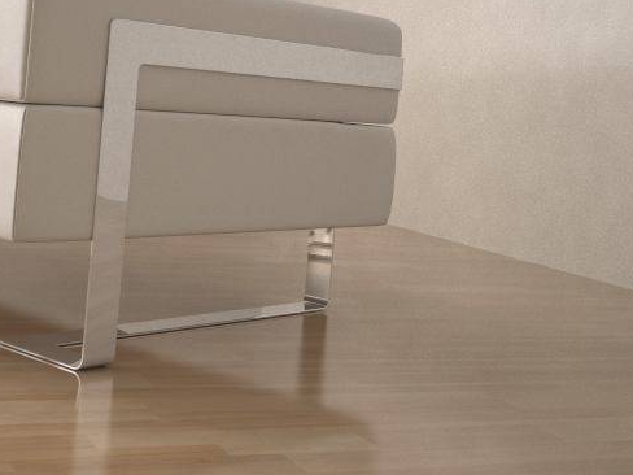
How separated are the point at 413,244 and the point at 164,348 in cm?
179

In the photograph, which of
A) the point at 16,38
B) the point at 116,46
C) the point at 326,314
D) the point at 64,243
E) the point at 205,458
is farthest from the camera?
the point at 64,243

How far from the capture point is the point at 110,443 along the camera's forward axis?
4.42 ft

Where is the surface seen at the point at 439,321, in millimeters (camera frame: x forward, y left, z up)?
(2321, -235, -157)

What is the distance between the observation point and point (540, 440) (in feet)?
5.12

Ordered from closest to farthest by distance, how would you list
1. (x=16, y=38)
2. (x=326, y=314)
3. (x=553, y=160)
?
(x=16, y=38)
(x=326, y=314)
(x=553, y=160)

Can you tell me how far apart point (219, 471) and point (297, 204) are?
75 cm

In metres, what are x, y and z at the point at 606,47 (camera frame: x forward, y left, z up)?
(3.09, -0.77, 0.51)

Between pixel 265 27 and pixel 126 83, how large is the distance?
0.32m

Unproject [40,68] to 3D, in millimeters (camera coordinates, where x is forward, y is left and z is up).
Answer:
(1498, 371, 224)

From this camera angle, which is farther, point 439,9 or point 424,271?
point 439,9

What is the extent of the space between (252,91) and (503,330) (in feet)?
2.50

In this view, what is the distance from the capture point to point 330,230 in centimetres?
230

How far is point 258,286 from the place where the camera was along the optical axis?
252 centimetres

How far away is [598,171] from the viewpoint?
3127mm

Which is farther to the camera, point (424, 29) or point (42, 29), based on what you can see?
point (424, 29)

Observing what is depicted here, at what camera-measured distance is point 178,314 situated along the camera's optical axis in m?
2.12

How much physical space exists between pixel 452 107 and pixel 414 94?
0.23m

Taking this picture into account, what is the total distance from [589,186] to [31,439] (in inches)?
84.4

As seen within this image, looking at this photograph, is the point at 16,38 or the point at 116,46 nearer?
the point at 16,38

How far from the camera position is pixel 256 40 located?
5.99ft

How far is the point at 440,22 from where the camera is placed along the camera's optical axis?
3.78m

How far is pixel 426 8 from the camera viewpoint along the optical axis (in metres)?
3.86
